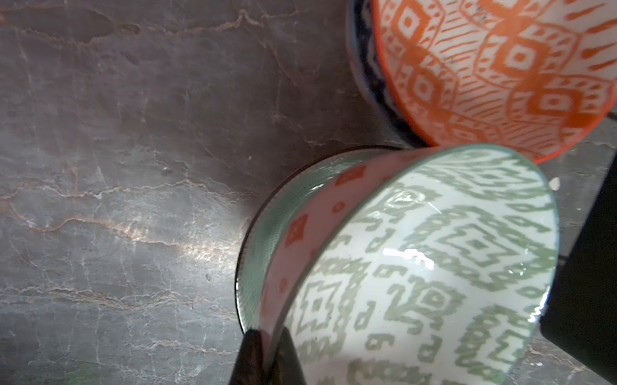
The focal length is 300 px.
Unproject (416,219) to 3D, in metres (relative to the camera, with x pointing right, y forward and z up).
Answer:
(0.041, 0.129, -0.009)

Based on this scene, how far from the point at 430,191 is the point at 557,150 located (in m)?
0.06

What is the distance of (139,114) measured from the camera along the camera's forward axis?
0.507 feet

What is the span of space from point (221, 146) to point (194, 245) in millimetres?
58

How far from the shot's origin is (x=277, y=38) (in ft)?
0.54

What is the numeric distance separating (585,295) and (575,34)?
0.457 feet

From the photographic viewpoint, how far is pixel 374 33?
0.10 meters

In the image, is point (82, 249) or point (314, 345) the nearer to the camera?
point (314, 345)

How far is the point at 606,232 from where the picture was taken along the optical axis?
20.1 centimetres

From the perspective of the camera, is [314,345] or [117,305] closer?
[314,345]

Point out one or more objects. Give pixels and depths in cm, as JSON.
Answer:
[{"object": "green-patterned bowl", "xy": [423, 278], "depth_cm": 14.5}]

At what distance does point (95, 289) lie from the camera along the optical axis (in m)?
0.17

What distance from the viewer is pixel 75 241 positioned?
0.528 feet

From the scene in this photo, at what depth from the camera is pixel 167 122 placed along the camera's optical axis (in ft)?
0.52

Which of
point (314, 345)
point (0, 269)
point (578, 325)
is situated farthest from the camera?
point (578, 325)

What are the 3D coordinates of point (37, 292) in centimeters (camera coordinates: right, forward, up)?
(-15.8, 16.2, -5.5)

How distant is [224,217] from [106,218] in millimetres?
67

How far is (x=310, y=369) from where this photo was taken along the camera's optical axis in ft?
0.42
